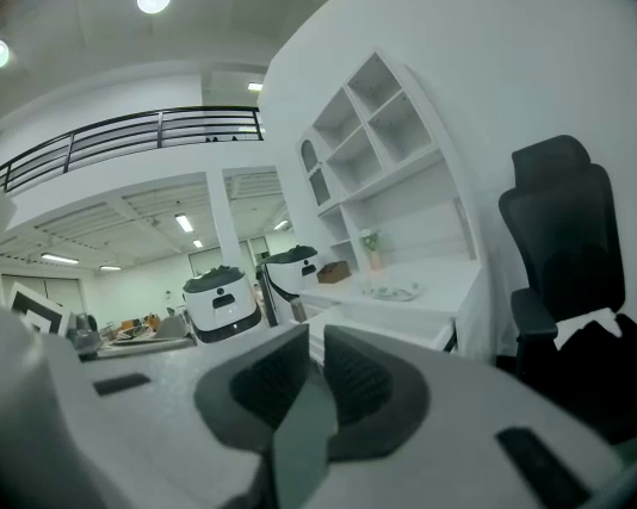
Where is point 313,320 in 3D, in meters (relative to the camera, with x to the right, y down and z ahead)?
(-0.025, 0.305, 0.816)

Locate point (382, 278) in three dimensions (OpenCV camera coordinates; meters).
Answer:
(0.341, 0.131, 0.934)

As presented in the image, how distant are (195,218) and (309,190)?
314.6 cm

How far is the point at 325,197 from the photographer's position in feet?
4.078

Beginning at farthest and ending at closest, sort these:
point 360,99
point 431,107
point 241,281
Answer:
1. point 241,281
2. point 360,99
3. point 431,107

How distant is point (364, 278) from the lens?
106.3 centimetres

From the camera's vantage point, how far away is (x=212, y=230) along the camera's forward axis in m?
3.957

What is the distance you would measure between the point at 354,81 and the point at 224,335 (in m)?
1.877

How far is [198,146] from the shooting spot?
5.816 feet

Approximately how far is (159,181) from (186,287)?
147.8 centimetres

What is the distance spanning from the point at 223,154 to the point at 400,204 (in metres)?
2.178

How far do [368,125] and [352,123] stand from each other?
41.3 cm

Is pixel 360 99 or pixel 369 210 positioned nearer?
pixel 360 99

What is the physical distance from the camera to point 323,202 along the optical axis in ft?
4.172

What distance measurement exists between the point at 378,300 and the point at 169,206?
3586 millimetres

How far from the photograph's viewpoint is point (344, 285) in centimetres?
104.5

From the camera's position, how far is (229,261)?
1.929 meters

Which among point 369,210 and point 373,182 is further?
point 369,210

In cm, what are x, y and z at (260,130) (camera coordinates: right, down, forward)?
(-92.1, -194.3, 238.5)

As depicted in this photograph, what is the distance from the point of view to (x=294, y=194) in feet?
6.749

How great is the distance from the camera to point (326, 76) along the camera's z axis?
3.626 ft

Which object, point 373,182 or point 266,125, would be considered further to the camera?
point 266,125

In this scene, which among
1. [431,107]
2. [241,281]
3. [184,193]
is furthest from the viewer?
[184,193]
